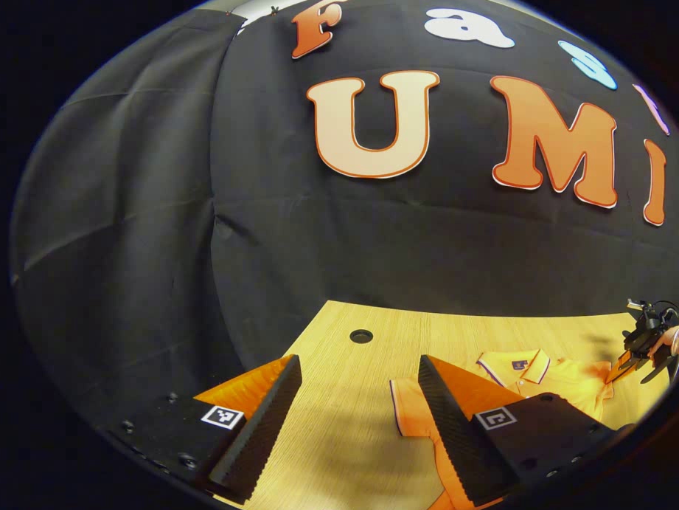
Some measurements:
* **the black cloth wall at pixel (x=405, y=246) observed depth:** 56.1 centimetres
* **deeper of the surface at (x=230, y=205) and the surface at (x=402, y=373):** the surface at (x=230, y=205)
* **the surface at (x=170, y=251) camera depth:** 48.1 centimetres
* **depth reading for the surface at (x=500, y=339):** 45.5 centimetres
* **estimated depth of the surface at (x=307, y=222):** 62.1 centimetres
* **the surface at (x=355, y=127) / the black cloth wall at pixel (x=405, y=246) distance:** 35.2 centimetres
